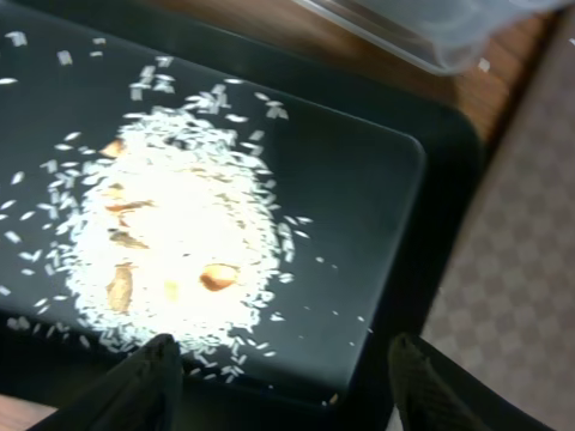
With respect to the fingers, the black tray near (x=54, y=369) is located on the left.
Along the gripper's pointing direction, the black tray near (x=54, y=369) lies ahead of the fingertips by 7.4 centimeters.
